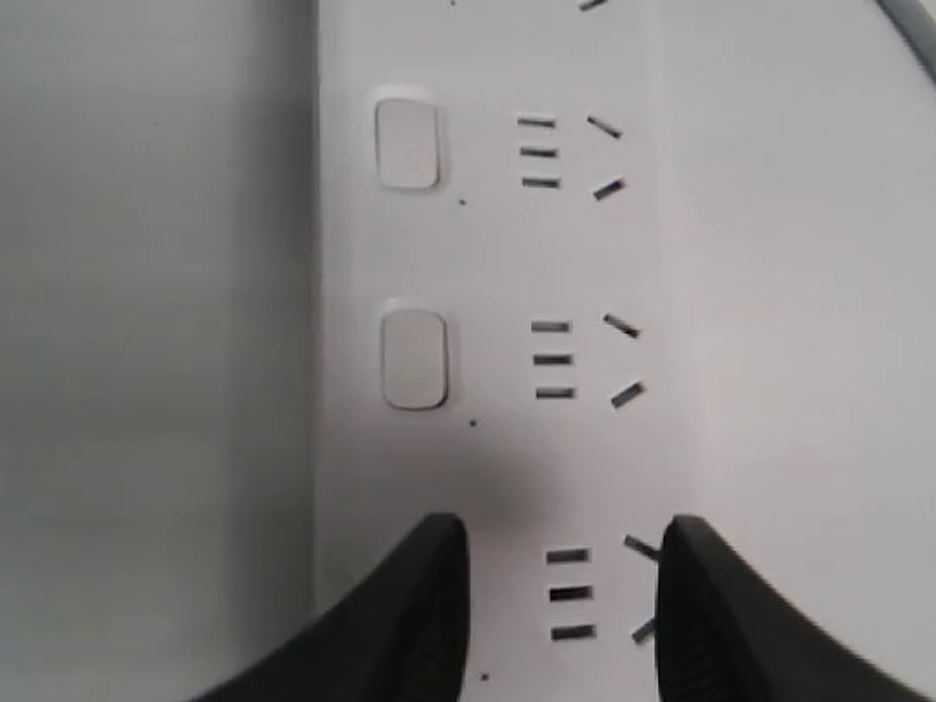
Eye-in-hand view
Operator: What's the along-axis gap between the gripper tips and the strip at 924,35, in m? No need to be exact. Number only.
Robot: 0.16
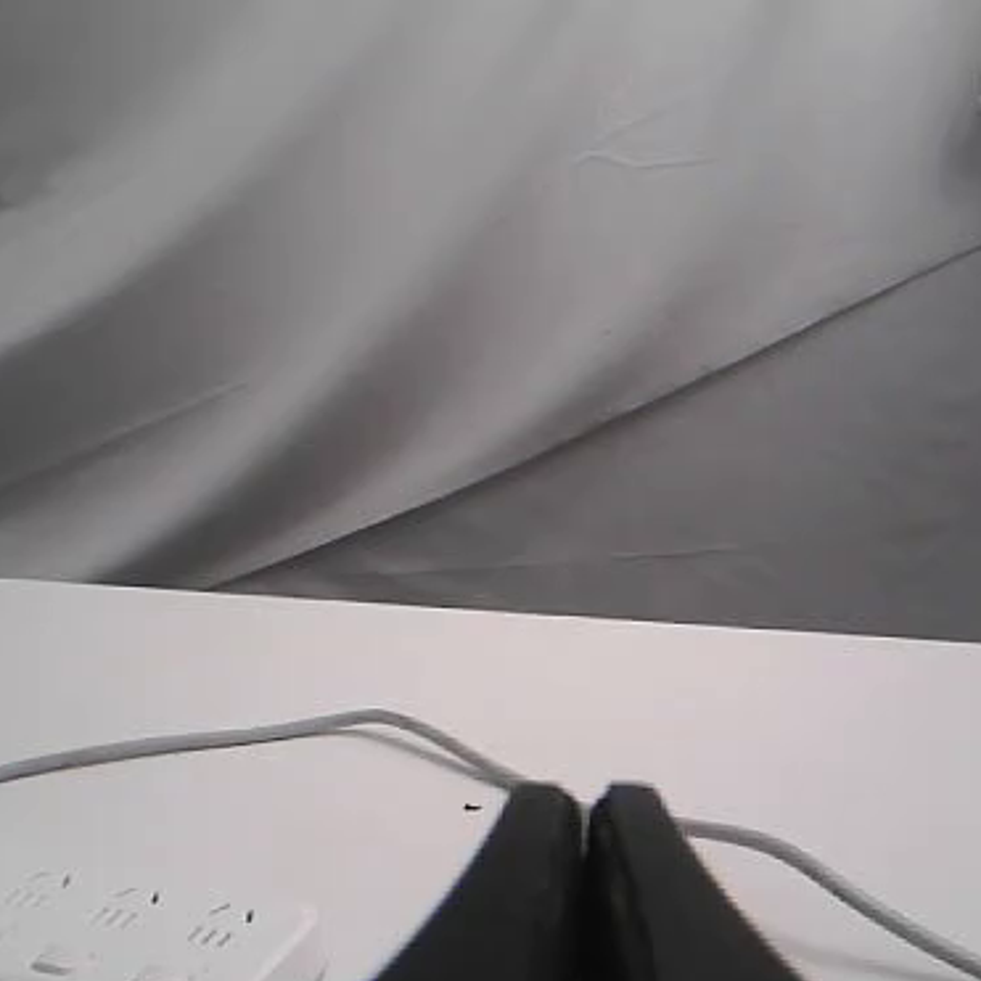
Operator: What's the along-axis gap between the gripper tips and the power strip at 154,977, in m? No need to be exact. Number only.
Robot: 0.26
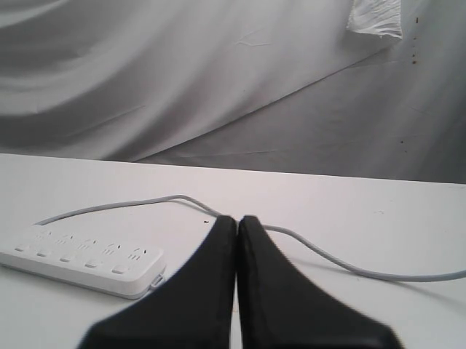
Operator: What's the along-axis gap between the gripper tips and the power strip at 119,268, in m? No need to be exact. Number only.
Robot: 0.26
